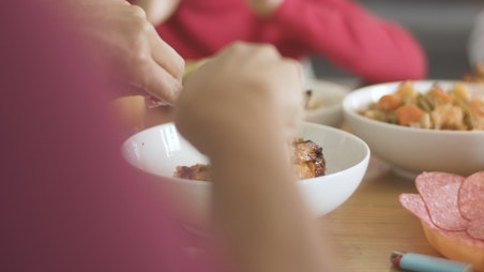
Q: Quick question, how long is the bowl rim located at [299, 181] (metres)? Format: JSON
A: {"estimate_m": 0.193}
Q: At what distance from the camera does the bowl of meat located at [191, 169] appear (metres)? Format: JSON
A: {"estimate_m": 0.817}
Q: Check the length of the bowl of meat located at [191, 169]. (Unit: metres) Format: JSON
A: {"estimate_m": 0.182}
